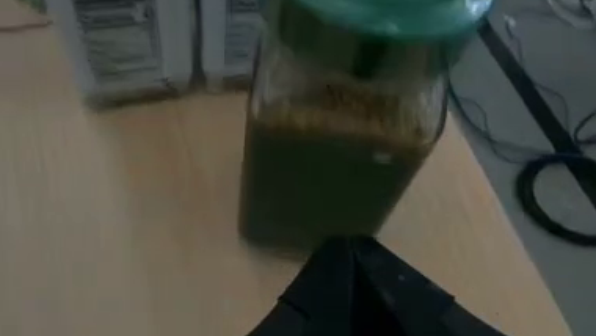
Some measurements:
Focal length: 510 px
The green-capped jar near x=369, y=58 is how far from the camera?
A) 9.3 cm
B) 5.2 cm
A) 9.3 cm
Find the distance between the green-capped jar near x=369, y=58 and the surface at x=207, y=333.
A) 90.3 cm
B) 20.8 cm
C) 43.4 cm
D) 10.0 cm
D) 10.0 cm
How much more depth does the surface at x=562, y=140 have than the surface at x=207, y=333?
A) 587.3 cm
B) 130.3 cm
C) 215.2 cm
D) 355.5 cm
B) 130.3 cm
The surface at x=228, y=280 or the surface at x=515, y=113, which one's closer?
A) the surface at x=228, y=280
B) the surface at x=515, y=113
A) the surface at x=228, y=280
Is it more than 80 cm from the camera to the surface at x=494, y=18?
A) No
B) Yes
B) Yes
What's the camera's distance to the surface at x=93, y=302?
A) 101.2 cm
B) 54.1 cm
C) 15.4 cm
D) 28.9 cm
C) 15.4 cm
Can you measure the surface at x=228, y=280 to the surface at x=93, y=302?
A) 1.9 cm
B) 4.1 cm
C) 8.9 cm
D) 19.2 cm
B) 4.1 cm
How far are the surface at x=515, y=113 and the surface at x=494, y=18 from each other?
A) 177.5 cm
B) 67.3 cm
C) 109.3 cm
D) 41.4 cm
D) 41.4 cm
